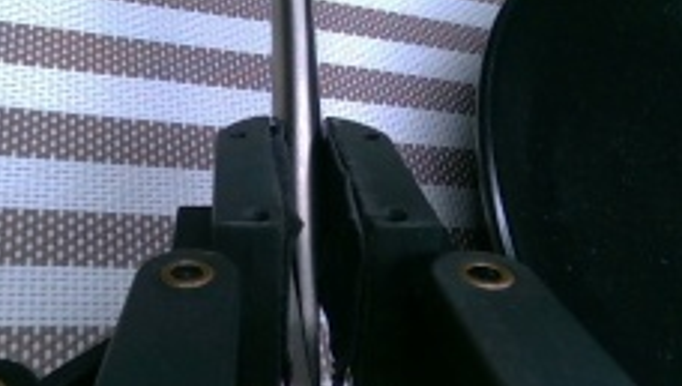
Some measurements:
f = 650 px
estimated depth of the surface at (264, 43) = 16 cm.
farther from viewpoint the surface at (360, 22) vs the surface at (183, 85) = The surface at (360, 22).
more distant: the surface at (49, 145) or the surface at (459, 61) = The surface at (459, 61).
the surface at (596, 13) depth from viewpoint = 20 cm.
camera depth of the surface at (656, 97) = 21 cm.
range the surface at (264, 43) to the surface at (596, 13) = 10 cm.
